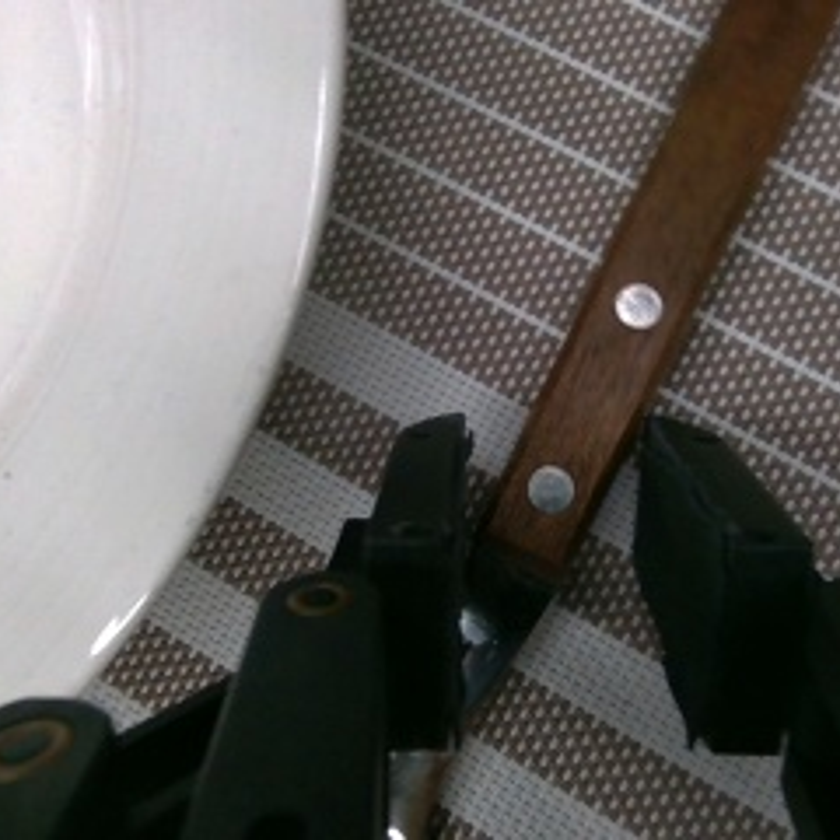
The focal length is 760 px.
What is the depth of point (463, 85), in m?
0.122
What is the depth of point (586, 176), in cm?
12.0
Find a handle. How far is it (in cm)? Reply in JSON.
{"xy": [754, 61], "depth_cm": 9.5}
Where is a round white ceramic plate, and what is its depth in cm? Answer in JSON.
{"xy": [33, 166], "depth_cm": 11.9}
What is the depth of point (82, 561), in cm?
8.7
